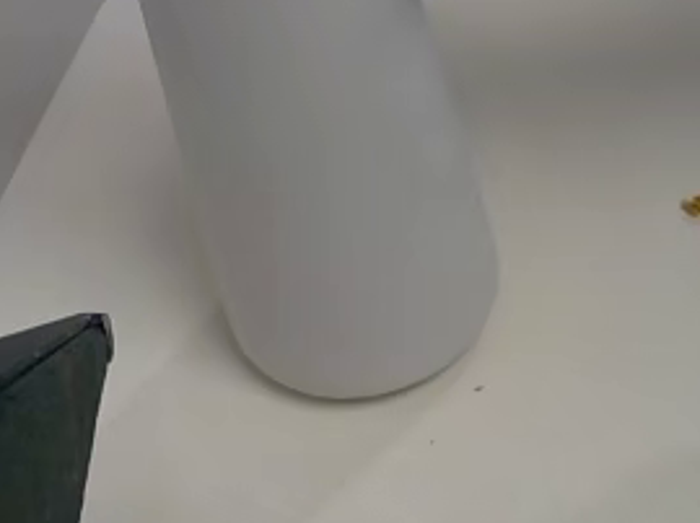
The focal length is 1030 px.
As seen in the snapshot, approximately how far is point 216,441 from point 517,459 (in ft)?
0.271

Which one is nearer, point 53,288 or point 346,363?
point 346,363

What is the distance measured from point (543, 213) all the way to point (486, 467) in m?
0.091

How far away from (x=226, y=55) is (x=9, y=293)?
0.165 metres

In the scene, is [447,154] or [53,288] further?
[53,288]

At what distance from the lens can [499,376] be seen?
0.277m

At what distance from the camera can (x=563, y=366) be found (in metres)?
0.275

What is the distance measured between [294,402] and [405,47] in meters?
0.107

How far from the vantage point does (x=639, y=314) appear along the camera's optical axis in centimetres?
28.1

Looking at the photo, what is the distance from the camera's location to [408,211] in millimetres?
250

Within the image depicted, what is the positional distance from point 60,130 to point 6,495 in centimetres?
34.2

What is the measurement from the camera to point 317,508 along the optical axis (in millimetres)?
261

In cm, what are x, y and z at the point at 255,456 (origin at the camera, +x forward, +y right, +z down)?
(27.6, -2.6, 5.3)

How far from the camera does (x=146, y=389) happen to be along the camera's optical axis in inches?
11.83

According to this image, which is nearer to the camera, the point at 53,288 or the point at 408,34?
the point at 408,34

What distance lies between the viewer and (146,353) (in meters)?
0.310

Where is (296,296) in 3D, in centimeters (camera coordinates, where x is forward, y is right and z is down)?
(25.6, -1.3, 0.9)

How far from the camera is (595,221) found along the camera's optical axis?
1.009 ft

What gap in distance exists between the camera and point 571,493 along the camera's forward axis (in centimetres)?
24.8

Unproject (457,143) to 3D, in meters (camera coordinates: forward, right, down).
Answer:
(0.263, 0.027, -0.030)
